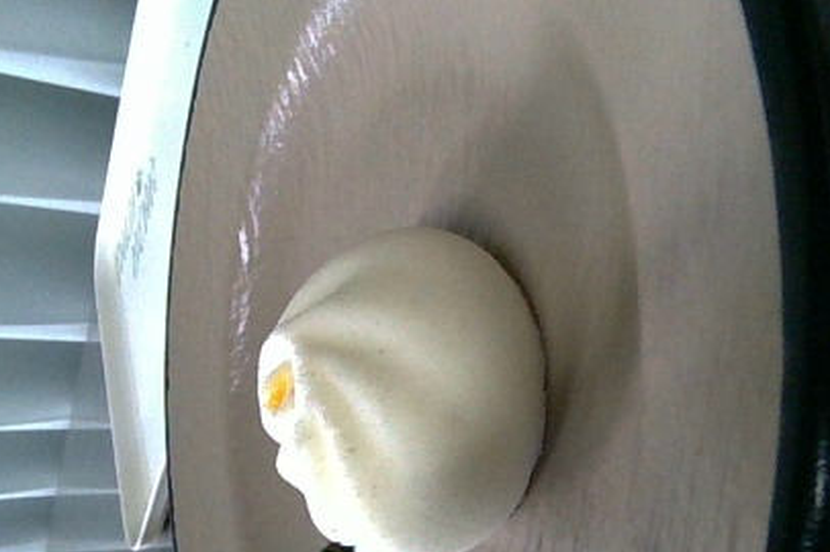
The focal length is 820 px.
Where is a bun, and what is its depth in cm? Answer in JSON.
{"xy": [411, 420], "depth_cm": 12.1}
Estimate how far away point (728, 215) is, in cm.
7.6
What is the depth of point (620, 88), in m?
0.099
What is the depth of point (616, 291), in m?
0.121
